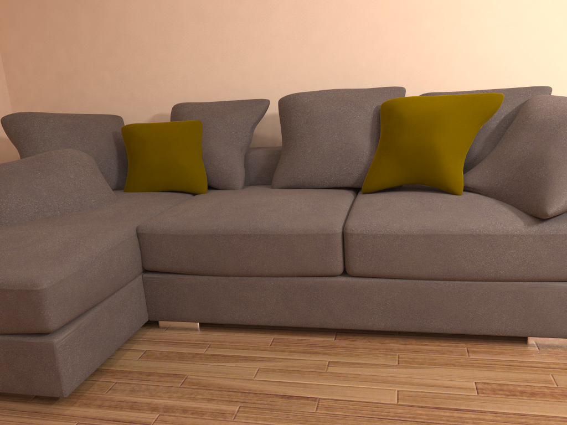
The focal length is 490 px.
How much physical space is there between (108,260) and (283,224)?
0.78 meters

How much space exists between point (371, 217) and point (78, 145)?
197cm

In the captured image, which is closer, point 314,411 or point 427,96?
point 314,411

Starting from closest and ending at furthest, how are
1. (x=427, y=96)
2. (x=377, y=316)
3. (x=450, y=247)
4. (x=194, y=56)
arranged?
(x=450, y=247), (x=377, y=316), (x=427, y=96), (x=194, y=56)

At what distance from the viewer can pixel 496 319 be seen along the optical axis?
2065mm

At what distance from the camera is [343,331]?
233cm

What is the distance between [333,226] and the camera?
84.2 inches

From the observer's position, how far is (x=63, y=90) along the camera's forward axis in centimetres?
386

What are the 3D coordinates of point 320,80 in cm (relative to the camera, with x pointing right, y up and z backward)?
(26, 91, -339)

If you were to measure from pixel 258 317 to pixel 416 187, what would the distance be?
1084mm

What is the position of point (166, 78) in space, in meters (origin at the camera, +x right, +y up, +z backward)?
(-0.87, 0.99, -3.65)

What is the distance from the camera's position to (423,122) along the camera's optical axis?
2447 millimetres

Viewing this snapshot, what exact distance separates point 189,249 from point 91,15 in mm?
2345

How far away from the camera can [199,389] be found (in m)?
1.95

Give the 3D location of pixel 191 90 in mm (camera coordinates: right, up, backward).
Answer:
(-677, 902, -3626)

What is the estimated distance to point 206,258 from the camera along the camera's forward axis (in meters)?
2.29

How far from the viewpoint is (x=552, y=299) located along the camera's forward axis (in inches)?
78.4

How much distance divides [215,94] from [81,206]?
4.64ft

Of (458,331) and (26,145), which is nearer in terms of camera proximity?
(458,331)

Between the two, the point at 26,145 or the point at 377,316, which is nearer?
the point at 377,316

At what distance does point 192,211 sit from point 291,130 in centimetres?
82

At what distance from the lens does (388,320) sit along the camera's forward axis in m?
2.18

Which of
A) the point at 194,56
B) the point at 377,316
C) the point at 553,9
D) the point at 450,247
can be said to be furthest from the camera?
the point at 194,56
